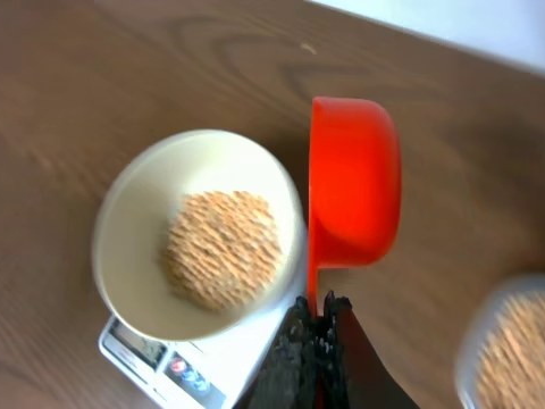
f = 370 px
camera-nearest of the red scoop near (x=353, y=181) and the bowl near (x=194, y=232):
The red scoop.
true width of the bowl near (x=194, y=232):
171 mm.
